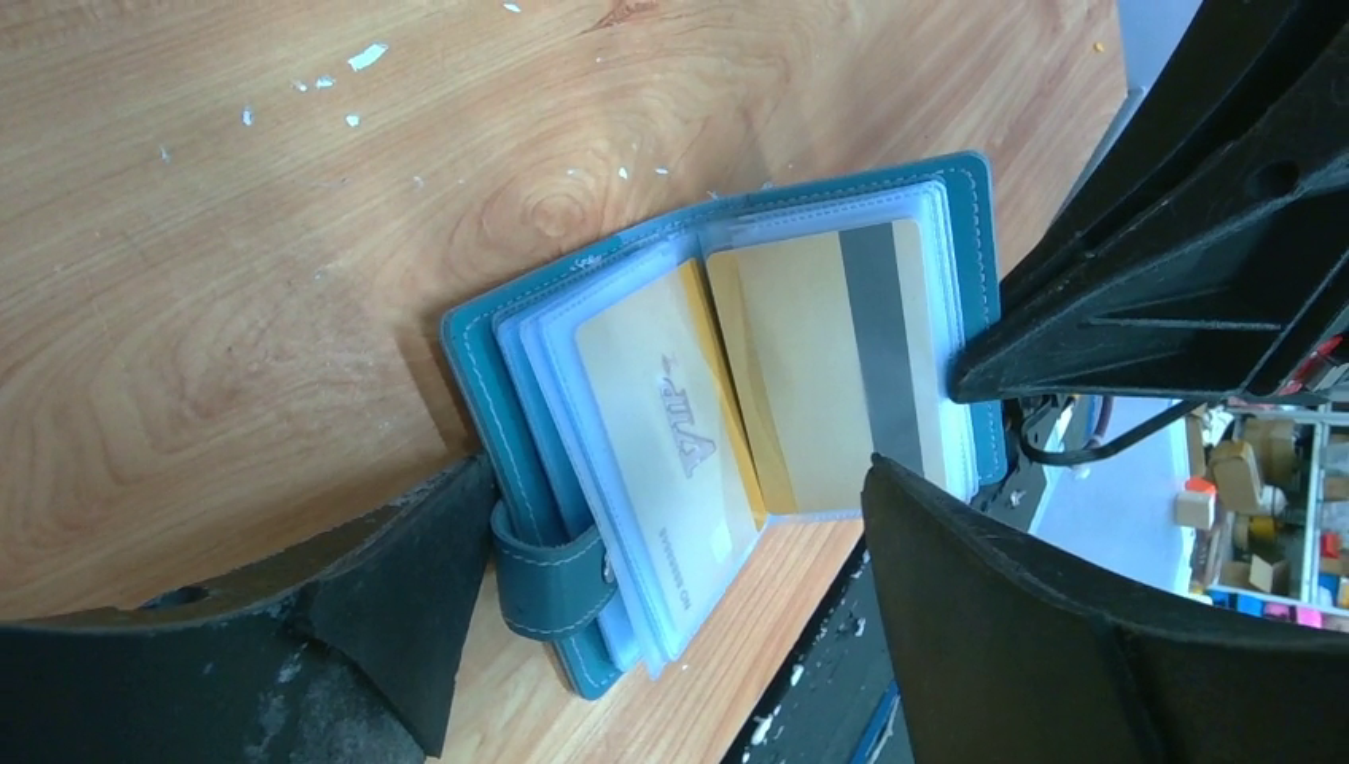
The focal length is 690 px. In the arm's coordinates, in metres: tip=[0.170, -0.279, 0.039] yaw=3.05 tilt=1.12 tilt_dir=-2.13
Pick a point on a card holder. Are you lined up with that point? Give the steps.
Card holder: pixel (549, 548)
Going straight down, the gripper lands at: (635, 465)
Error right in the image ~ -0.023 m
Error up in the image ~ -0.016 m
Image right, in the arm's axes = (cos(yaw), sin(yaw)) = (cos(3.05), sin(3.05)) = (-0.996, 0.091)
Image up, in the arm's axes = (-sin(yaw), cos(yaw)) = (-0.091, -0.996)
Move = error right * image right + error up * image up = -0.023 * (-0.996, 0.091) + (-0.016) * (-0.091, -0.996) = (0.024, 0.014) m
Goal = tip + move = (0.170, -0.279) + (0.024, 0.014) = (0.194, -0.265) m
Length of the move = sqrt(0.024**2 + 0.014**2) = 0.028 m
Lined up (within 0.02 m)? 0.028 >= 0.02, so no
